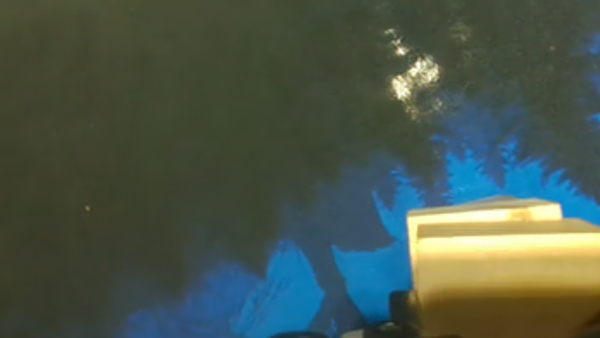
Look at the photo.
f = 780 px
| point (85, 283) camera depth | 464 mm |
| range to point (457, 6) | 429 mm |
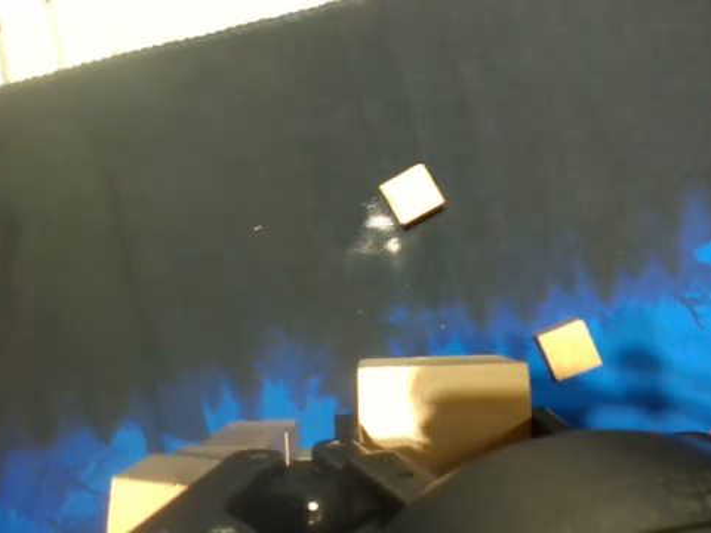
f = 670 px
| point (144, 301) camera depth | 482 mm |
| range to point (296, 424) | 469 mm |
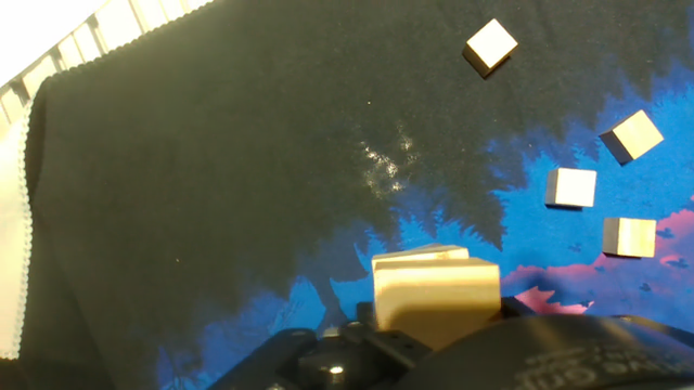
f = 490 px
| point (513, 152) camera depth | 436 mm |
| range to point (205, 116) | 455 mm |
